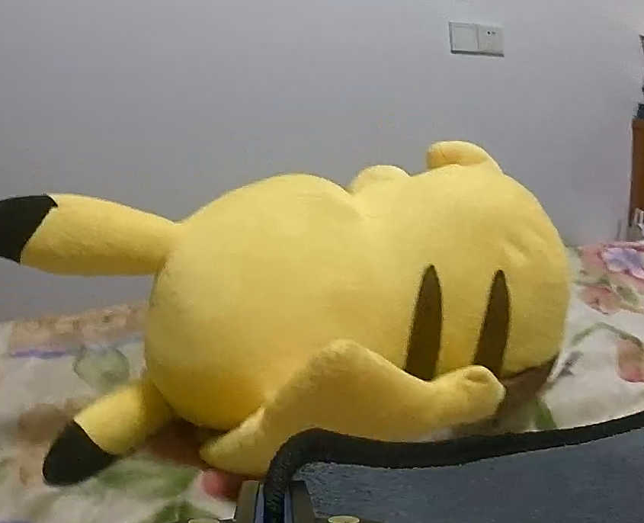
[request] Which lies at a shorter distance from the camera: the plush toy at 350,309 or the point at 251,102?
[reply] The plush toy at 350,309.
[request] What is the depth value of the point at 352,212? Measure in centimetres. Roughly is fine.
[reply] Its depth is about 47 centimetres.
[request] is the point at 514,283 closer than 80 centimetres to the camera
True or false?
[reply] True.
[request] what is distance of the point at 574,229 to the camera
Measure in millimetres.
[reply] 1691 millimetres, roughly.
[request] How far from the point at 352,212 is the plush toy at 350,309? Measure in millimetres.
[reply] Straight line: 91 millimetres.
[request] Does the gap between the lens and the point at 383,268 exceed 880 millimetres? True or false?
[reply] False.
